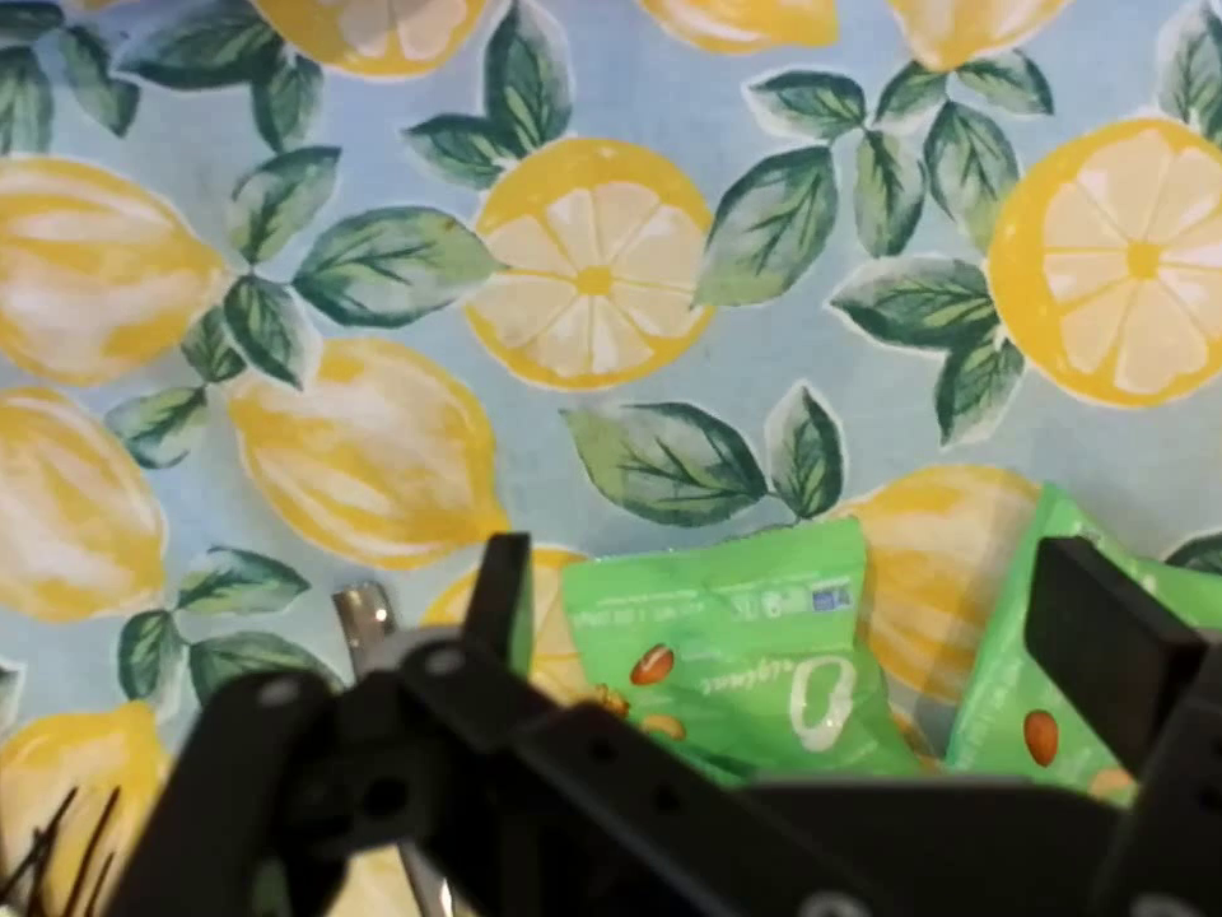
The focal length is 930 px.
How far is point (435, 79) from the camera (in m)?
0.283
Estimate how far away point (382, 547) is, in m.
0.284
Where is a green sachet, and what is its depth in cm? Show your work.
Location: (724, 660)
Edges: (598, 694), (863, 648)
Apparent size = √((863 - 598)² + (694 - 648)²) = 269 px
Physical size ≈ 7.5 cm
Distance from the camera = focal length × physical size / apparent size = 930 × 7.5 / 269 = 25.9 cm
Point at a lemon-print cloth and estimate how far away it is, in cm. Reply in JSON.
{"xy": [385, 278], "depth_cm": 28.4}
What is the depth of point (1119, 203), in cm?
26.8
